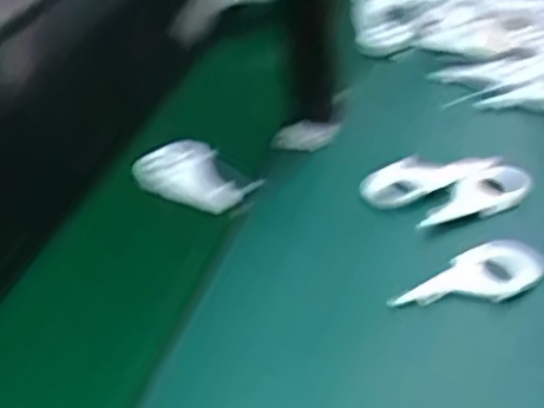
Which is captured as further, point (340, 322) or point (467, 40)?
point (467, 40)

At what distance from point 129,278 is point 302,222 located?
0.199 meters

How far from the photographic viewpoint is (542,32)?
712mm

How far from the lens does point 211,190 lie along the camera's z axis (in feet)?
1.915

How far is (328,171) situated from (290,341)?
0.162 meters

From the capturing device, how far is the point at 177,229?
64.6cm

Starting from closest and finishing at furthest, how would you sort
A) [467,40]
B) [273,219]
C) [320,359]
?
[273,219]
[320,359]
[467,40]

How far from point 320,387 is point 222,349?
3.76 inches

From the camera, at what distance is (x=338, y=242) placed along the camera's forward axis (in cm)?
56.6

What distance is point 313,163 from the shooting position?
1.929 feet

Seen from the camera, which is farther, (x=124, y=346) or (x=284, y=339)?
(x=124, y=346)

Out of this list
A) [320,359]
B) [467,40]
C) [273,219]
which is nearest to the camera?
[273,219]

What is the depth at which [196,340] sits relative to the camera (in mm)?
691

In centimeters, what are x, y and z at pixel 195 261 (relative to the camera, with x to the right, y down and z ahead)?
(-6.7, 5.0, 65.3)

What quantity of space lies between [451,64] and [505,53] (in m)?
0.060

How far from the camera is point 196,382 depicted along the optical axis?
2.315 ft

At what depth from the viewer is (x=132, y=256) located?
0.678m

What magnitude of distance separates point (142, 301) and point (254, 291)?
0.118 metres

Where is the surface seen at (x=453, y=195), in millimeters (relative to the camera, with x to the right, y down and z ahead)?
(140, -7, 567)

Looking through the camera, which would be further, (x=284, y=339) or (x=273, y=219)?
(x=284, y=339)

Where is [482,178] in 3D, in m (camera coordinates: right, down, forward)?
(0.161, -0.019, 0.563)

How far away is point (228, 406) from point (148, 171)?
24.2cm

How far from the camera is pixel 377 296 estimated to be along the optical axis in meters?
0.577
